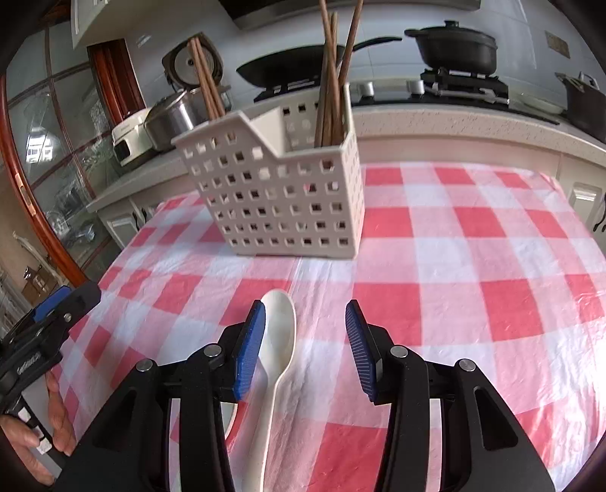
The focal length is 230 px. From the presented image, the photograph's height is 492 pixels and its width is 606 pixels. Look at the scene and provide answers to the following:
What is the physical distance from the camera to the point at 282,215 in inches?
7.86

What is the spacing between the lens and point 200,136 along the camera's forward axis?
16.2 centimetres

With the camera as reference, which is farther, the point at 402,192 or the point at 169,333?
the point at 402,192

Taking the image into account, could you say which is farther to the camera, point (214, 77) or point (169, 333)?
point (214, 77)

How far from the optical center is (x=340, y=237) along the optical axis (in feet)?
0.654

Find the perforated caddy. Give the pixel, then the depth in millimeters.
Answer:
(280,193), 183 millimeters

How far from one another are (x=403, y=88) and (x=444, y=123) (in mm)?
429

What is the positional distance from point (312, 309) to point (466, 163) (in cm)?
34.9

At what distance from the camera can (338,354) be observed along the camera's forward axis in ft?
0.493

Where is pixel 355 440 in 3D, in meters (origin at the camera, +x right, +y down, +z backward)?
(0.030, 0.113, -0.102)

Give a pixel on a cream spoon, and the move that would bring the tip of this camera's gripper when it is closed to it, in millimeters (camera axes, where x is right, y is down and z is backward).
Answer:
(278, 341), offset (-20, 30, -33)

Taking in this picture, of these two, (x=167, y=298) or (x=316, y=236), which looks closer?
(x=316, y=236)

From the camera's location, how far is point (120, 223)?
0.702m

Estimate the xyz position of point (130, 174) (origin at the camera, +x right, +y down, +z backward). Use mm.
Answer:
(-674, -295, -687)

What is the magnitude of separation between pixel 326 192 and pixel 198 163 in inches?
4.54

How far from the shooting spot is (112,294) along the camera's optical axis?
27.9 centimetres

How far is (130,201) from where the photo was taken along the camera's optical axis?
1.938 ft

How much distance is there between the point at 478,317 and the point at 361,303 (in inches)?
3.79

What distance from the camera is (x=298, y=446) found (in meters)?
0.106
